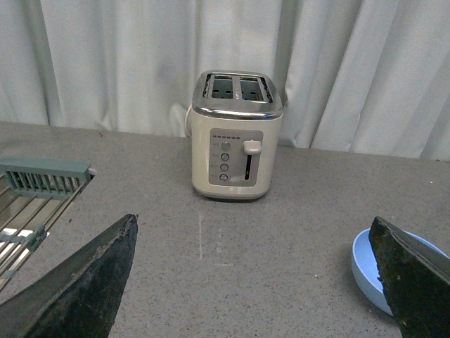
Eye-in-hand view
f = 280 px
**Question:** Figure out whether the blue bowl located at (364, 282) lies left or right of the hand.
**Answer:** Right

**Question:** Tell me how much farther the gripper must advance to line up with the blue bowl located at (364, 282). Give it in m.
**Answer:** 0.152 meters

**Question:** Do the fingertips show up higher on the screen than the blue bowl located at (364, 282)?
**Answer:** Yes

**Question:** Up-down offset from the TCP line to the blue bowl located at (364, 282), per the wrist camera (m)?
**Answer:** 0.222 meters down

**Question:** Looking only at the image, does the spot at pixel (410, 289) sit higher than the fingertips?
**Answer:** No

